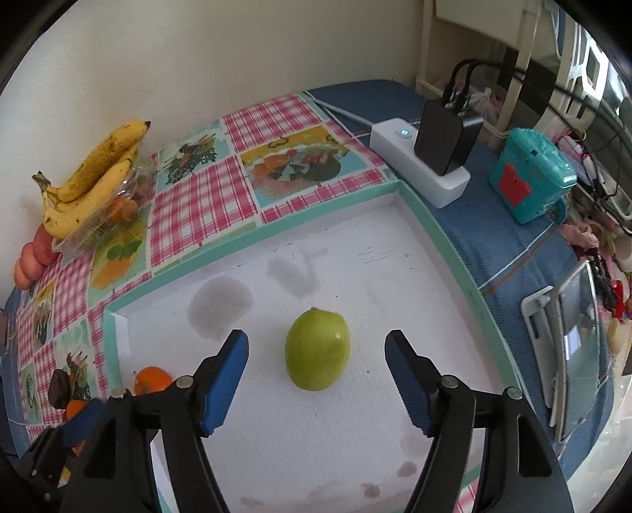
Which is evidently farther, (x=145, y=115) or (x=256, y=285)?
(x=145, y=115)

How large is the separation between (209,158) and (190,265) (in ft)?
0.580

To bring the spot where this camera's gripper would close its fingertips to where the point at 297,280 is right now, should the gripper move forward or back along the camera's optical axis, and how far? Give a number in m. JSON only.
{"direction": "forward", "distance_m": 0.052}

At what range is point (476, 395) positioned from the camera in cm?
6.1

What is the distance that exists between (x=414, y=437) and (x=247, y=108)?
1.467 ft

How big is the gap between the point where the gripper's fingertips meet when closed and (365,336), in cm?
4.7

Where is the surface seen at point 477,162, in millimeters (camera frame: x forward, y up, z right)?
(232, 137, 204)

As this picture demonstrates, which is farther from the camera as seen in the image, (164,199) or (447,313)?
(164,199)

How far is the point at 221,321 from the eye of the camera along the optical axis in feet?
0.571

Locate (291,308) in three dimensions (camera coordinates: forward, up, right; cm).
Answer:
(17.4, -2.7, -1.7)

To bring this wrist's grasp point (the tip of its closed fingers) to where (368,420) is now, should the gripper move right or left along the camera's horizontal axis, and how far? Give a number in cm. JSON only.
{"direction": "right", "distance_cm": 3.5}

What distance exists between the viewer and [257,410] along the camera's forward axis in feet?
0.479

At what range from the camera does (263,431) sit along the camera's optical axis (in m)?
0.140

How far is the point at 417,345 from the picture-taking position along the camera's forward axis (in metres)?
0.154

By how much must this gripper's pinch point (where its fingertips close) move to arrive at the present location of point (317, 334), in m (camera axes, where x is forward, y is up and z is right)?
(-0.009, 0.004, 0.000)

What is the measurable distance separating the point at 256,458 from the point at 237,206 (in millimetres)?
214

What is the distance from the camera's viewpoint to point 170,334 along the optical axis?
0.566 ft

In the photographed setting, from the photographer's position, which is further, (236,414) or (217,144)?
(217,144)

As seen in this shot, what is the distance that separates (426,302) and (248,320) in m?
0.133

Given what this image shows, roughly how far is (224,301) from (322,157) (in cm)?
17.2

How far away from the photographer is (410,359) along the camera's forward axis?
0.269ft

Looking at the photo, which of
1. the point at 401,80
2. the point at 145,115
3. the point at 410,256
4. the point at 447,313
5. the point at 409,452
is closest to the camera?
the point at 409,452

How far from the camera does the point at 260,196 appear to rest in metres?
0.216

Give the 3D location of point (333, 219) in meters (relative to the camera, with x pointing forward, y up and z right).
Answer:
(0.189, 0.041, 0.014)

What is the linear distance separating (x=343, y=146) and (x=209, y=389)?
25.9 cm

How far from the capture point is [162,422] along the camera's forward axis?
5.1 centimetres

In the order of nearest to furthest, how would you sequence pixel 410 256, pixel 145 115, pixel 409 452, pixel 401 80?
pixel 409 452
pixel 410 256
pixel 145 115
pixel 401 80
